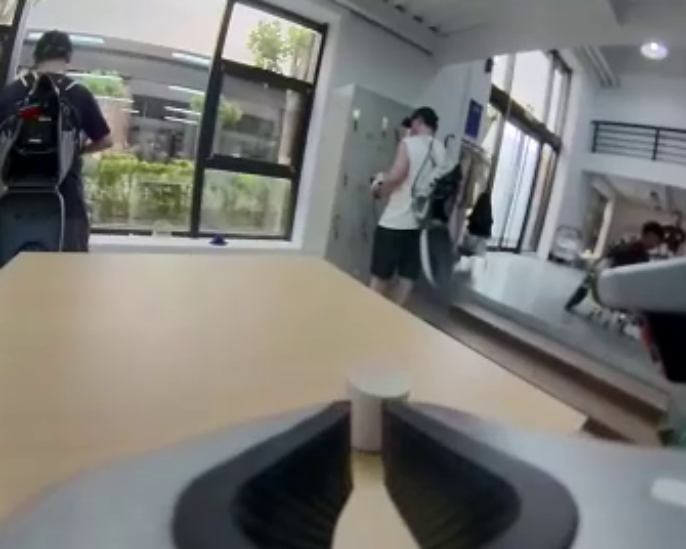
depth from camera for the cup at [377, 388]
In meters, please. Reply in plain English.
Relative to the camera, the cup at [377, 388] sits at a depth of 0.320m.

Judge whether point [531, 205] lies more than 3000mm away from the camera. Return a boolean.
True

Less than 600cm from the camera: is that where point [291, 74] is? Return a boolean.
True

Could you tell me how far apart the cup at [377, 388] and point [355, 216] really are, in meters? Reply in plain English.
The actual distance between the cup at [377, 388] and point [355, 216] is close to 2.176m.

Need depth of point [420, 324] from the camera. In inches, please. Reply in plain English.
The depth of point [420, 324] is 28.2in.

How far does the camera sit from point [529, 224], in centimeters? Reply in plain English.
The distance from the camera to point [529, 224] is 521.2cm.

